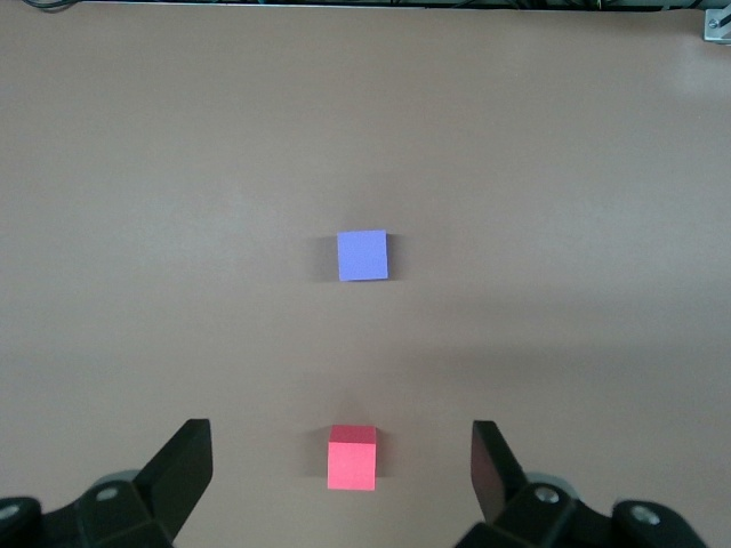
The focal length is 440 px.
Jaw opening for the purple cube at pixel column 361, row 250 (centimetres)?
=> 5.9 cm.
